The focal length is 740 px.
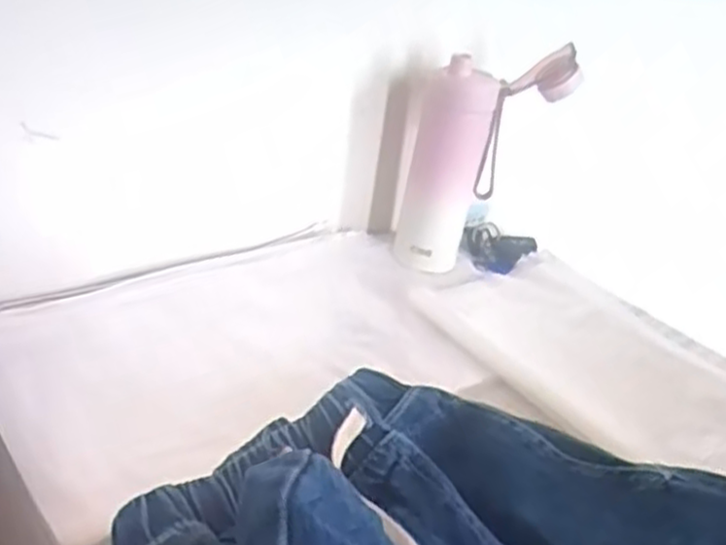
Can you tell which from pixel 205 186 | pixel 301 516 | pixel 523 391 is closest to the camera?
pixel 301 516

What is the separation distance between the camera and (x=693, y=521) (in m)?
0.404

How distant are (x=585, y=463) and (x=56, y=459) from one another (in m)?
0.338

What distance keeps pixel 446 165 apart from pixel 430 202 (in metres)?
0.046

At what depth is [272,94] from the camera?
0.726m

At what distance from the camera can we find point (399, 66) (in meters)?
0.827

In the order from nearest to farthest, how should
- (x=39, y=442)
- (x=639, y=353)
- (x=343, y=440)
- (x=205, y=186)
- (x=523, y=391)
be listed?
(x=343, y=440)
(x=39, y=442)
(x=523, y=391)
(x=639, y=353)
(x=205, y=186)

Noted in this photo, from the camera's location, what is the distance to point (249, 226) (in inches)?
33.95

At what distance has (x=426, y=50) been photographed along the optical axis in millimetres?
851

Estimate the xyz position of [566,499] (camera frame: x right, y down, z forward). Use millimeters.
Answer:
(122, 137, 451)

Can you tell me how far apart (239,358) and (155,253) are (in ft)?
0.883

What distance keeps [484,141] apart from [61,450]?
1.682 ft

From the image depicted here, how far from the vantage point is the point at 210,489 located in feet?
1.436

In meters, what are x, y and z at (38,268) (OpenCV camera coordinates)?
(-0.355, -0.005, 0.807)

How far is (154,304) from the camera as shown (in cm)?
66.9

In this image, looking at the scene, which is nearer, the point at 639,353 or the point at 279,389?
the point at 279,389

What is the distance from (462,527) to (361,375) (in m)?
0.176

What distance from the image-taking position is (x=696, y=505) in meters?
0.410

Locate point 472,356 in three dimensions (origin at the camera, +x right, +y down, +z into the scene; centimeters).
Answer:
(9.9, 7.6, 67.2)

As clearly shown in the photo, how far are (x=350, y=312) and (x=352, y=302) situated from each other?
0.018 m

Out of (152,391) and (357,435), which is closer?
(357,435)

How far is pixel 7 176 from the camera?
69.4cm
